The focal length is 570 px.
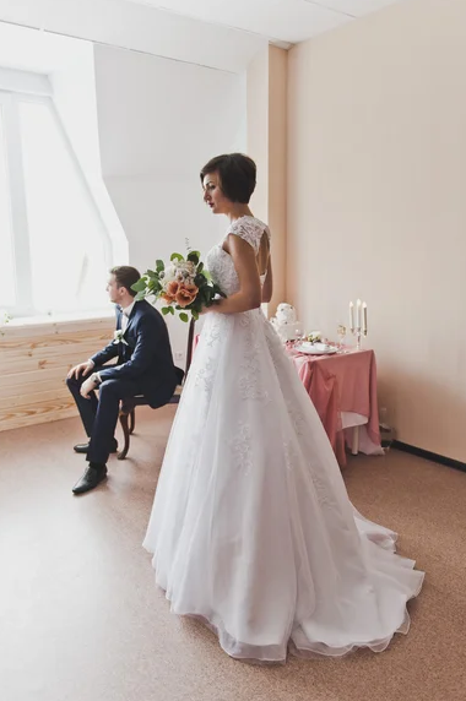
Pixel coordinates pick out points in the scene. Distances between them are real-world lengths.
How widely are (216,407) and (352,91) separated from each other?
9.10ft

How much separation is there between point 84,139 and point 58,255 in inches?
42.0

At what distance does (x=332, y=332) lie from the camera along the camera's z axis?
4.31 m

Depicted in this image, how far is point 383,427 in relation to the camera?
3931mm

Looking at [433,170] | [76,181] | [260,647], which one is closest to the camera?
[260,647]

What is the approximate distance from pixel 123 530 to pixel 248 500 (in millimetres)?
1086

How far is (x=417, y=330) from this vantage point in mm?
3685

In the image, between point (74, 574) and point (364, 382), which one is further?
point (364, 382)

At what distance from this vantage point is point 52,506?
3.16 metres

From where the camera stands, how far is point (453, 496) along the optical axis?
3.18m

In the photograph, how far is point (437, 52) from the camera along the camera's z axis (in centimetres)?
337

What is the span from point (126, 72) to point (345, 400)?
9.46 ft

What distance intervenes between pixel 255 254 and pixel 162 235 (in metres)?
3.22

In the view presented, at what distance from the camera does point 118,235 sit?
5.31 m

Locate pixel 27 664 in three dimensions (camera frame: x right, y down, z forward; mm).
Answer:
(-700, 1072, 1944)

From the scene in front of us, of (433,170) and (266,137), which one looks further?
(266,137)

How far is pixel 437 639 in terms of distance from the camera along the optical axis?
202 cm

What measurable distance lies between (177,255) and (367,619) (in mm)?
1522

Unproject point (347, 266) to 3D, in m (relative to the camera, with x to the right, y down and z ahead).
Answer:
(0.82, -0.60, 4.10)

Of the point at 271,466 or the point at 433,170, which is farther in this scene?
the point at 433,170

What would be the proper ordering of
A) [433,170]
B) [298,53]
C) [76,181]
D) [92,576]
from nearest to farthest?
[92,576]
[433,170]
[298,53]
[76,181]

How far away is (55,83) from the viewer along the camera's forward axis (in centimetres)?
492

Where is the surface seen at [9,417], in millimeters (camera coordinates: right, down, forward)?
(-1755, 524, 4487)
